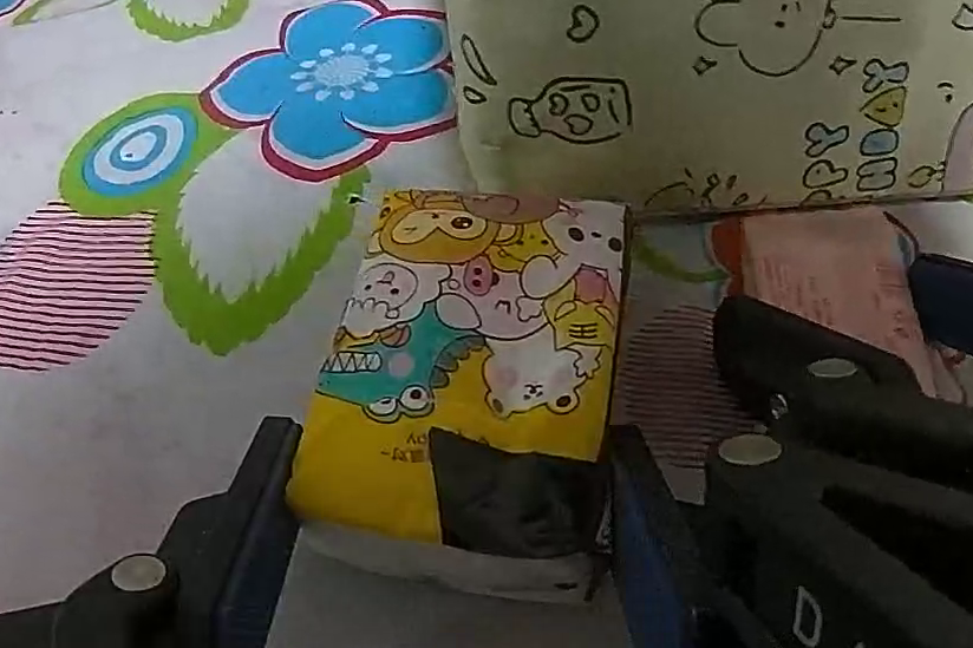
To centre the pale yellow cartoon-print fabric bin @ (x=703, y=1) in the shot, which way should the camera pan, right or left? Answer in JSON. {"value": "right"}
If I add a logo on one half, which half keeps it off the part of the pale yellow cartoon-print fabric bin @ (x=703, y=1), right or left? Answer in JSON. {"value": "left"}
